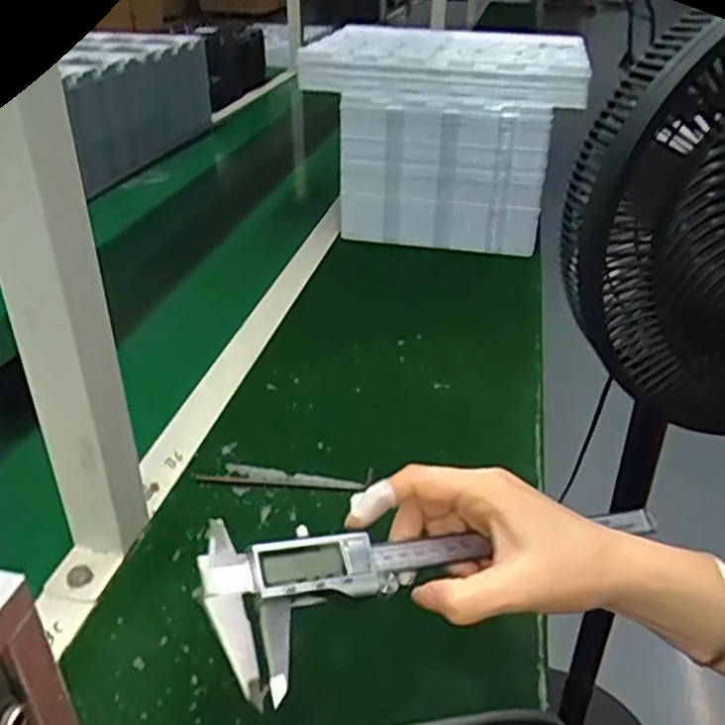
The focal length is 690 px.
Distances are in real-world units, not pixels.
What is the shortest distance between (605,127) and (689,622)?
1.017ft

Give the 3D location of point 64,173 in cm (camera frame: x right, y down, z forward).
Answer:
(-16.1, -10.2, 37.3)

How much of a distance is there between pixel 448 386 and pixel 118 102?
927 millimetres

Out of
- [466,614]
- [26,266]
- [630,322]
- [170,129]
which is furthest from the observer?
[170,129]

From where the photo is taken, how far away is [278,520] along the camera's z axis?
0.53 metres

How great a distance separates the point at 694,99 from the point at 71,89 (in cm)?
101.7

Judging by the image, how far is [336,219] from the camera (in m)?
1.00

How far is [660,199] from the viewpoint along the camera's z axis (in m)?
0.46

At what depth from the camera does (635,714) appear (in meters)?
1.15

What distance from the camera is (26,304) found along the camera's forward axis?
15.43 inches

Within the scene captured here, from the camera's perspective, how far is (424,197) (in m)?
0.95

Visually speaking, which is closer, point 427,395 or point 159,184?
point 427,395

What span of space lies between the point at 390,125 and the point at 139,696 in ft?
2.43

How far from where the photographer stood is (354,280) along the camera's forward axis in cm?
101.6

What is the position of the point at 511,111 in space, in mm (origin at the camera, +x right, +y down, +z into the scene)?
(190, -321, 878)

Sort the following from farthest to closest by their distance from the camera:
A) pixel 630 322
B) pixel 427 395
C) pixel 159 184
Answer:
pixel 159 184 > pixel 427 395 > pixel 630 322

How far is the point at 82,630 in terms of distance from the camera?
17.57 inches

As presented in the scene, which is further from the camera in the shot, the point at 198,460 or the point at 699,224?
the point at 198,460

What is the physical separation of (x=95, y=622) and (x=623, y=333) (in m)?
0.41

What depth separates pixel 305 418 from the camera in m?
0.64

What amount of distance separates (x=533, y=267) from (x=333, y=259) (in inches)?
11.39

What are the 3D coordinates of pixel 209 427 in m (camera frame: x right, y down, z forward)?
(-0.139, 0.059, 0.624)

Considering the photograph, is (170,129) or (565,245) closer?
(565,245)
